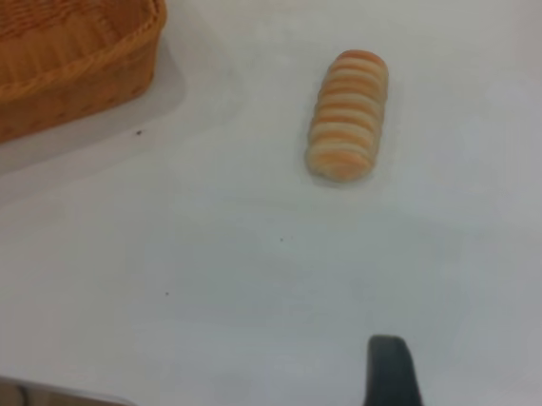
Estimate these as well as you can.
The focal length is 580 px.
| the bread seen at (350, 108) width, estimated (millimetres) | 61 |
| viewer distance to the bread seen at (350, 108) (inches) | 19.9 |
